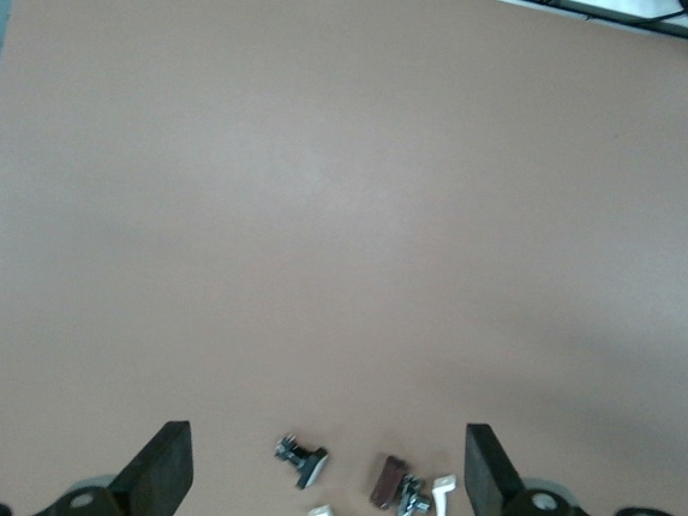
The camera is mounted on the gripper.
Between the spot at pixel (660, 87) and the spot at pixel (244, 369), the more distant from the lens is the spot at pixel (244, 369).
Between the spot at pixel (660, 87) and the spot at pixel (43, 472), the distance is 986 millimetres.
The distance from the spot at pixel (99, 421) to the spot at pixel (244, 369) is 248 millimetres.
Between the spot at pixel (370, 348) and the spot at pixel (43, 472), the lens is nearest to the spot at pixel (370, 348).
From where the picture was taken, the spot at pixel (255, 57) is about 617 millimetres away.
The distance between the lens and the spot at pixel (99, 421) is 684 millimetres.
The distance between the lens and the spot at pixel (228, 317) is 637 millimetres.
